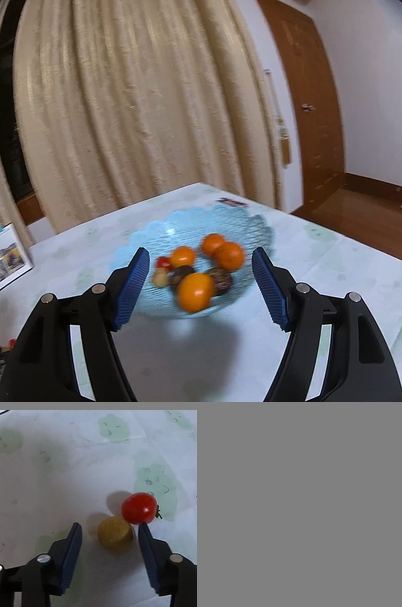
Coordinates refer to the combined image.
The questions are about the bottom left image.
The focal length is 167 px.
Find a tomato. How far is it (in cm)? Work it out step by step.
Location: (139, 508)
Edges: (121, 513), (158, 503)
Span in pixels = sqrt((158 - 121)^2 + (513 - 503)^2) = 38 px
Physical span ≈ 3.0 cm
Depth = focal length * physical span / span in pixels = 167 * 3.0 / 38 = 13.2 cm
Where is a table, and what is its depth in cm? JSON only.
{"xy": [30, 495], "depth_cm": 15.1}
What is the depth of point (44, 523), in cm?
13.5
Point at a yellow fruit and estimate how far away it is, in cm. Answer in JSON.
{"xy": [116, 535], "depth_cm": 11.3}
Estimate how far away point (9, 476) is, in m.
0.164
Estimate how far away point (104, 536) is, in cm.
11.4
